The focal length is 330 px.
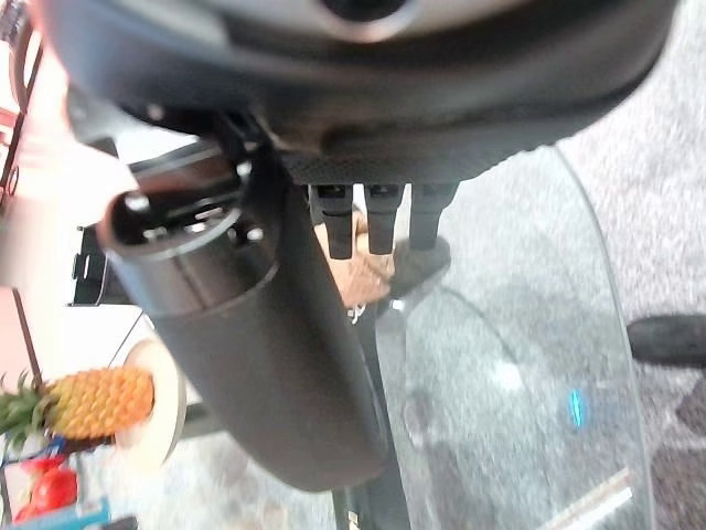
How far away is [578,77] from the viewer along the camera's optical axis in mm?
50

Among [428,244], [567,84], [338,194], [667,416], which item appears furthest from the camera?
[667,416]

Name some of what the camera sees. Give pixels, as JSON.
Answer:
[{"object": "cloth", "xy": [368, 282]}]

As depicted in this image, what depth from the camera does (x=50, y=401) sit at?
448 millimetres

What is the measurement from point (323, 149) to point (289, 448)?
0.074m

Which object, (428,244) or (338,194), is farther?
(428,244)

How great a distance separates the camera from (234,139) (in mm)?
58

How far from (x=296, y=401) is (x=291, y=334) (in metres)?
0.019

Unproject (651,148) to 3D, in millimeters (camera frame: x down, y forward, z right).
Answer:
(-214, 564, 509)

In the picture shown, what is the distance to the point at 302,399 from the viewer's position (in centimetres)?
7.9

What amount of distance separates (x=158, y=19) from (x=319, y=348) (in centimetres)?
6.2

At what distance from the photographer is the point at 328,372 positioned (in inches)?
3.17

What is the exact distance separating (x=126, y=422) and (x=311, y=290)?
57.3 centimetres

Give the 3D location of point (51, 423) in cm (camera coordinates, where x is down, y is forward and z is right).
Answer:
(19.8, 44.3, -40.0)

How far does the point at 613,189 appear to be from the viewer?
1.975 ft

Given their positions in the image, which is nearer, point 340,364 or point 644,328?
point 340,364

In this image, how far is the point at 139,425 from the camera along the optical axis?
51.0cm

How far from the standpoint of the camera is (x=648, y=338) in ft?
1.793
